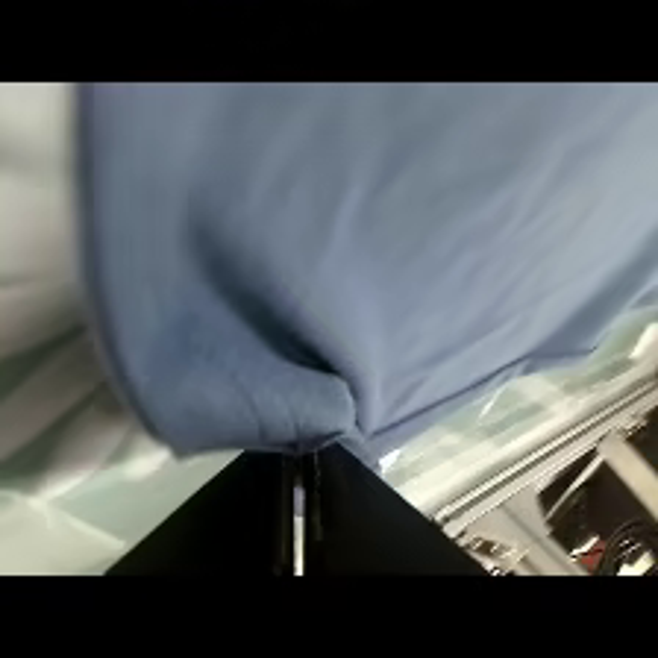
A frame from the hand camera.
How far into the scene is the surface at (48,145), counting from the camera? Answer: 8.9 cm.
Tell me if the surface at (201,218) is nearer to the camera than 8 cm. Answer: No.
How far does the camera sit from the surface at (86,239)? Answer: 10.2 cm.
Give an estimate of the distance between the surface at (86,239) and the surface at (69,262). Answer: 0.4 cm.
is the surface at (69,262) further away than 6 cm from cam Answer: Yes.
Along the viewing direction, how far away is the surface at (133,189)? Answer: 10.1 cm.
